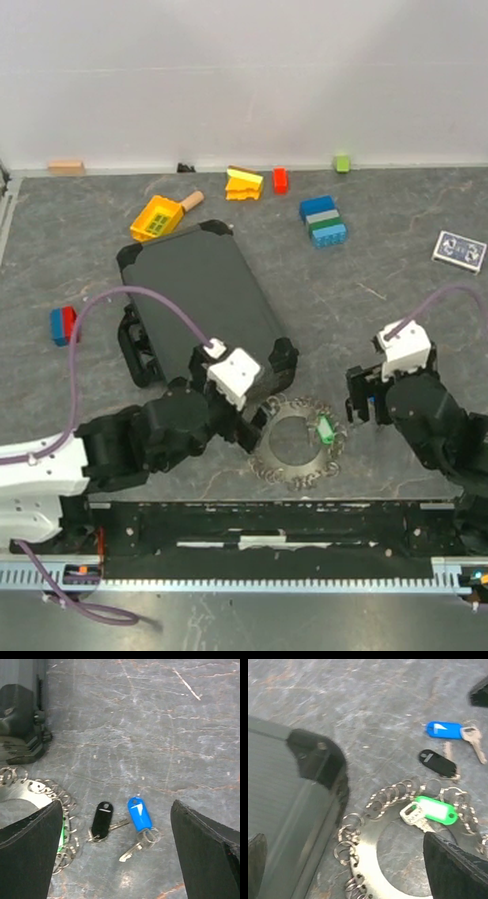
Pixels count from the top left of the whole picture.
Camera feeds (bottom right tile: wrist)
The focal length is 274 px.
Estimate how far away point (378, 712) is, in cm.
35.5
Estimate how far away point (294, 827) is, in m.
0.20
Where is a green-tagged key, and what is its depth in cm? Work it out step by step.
Position in the image: (433, 809)
Edge pixels: (419, 805), (457, 818)
Size in pixels = √((457 − 419)² + (818 − 805)²) = 40 px
Actual size ≈ 4.2 cm
Distance = focal length × actual size / size in pixels = 274 × 4.2 / 40 = 28.8 cm
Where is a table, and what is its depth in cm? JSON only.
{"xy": [391, 732], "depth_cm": 34.2}
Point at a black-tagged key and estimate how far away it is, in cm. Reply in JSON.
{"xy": [437, 762], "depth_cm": 31.9}
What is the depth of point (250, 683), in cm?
38.6
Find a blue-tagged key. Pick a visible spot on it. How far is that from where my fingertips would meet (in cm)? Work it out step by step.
Where the fingertips would meet: pixel (344, 840), depth ≈ 14.9 cm
Blue-tagged key: pixel (444, 730), depth ≈ 33.3 cm
Ahead = object depth − fingertip depth = 33.3 − 14.9 = 18.4 cm
Right of the fingertips ≈ 12.1 cm
Down from the fingertips ≈ -11.1 cm
Straight-line distance = √(ahead² + right² + down²) = √(18.4² + 12.1² + (-11.1)²) = 24.7 cm
